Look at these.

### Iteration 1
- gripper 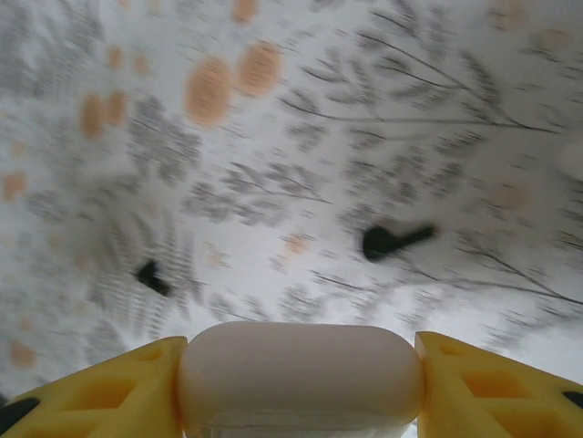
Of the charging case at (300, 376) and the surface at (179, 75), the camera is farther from the surface at (179, 75).

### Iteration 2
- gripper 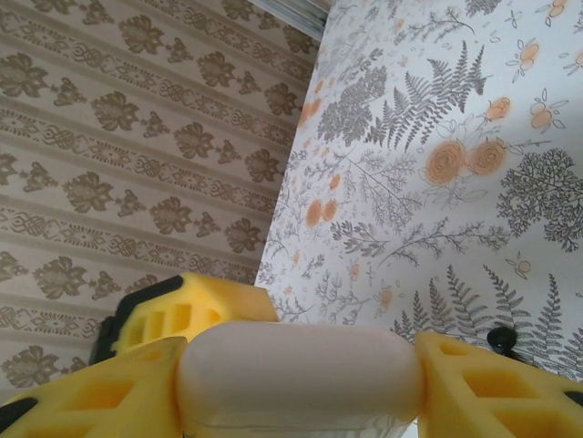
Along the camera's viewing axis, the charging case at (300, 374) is 0.07 metres out.
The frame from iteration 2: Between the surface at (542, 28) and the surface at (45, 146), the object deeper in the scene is the surface at (45, 146).
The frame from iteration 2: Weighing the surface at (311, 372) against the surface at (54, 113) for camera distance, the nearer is the surface at (311, 372).
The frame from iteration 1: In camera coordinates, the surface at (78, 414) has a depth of 0.06 metres.
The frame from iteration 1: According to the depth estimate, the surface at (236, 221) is 0.21 metres from the camera.
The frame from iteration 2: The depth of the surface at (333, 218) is 0.44 metres.
